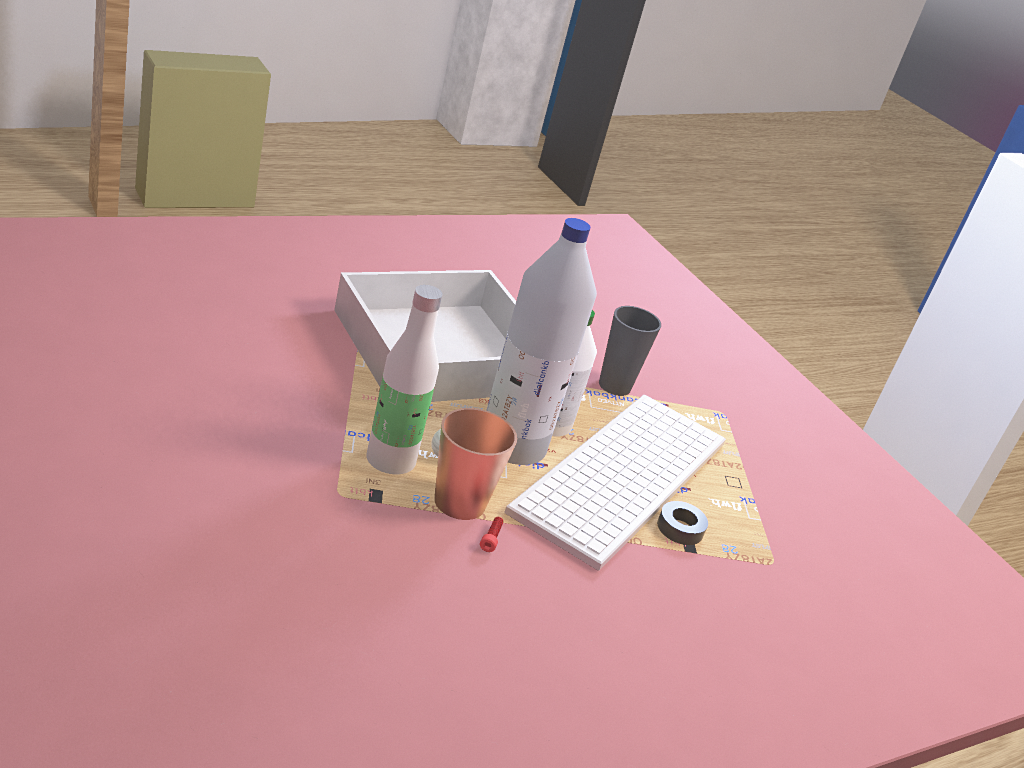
Okay, how far behind the spot at pixel (485, 463) does the spot at pixel (657, 325) sit? Answer: ~0.32 m
Camera-to-spot at pixel (267, 731) range? Answer: ~1.01 m
Length of the straight line joining the cup at (466, 468) and the bolt at (492, 535)? Answer: ~0.08 m
What depth does the camera see the spot at pixel (245, 626) at? Answer: ~1.10 m
What is the depth value of the cup at (466, 468)? Answer: ~1.26 m
How far from the camera would you say the bolt at (492, 535) is? Answer: ~1.27 m
Is the spot at pixel (351, 226) further back in the scene than the spot at pixel (485, 396)? Yes or no? Answer: yes
camera to the bottle at (406, 389) distance pls Answer: ~1.28 m
